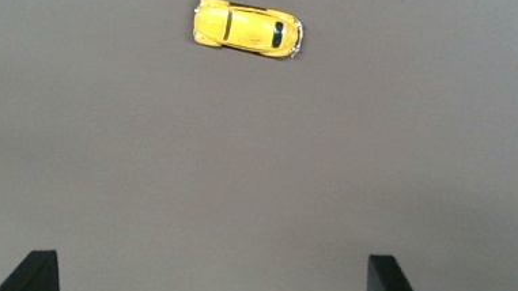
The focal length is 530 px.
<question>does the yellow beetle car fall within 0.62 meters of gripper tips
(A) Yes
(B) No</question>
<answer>A</answer>
